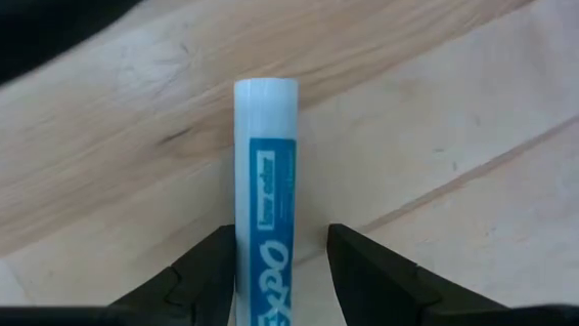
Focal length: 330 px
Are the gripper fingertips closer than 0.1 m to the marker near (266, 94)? yes
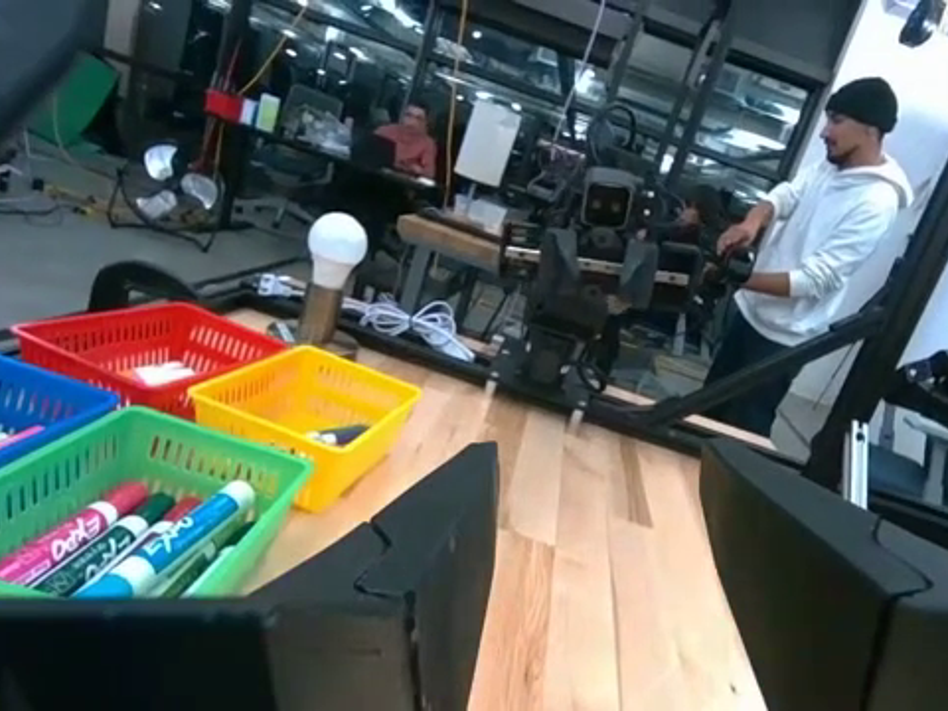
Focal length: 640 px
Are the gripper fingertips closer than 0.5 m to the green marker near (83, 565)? yes
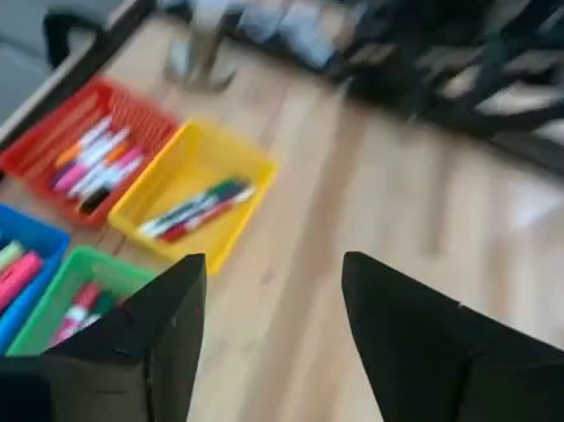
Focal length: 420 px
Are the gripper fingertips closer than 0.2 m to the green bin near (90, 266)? no
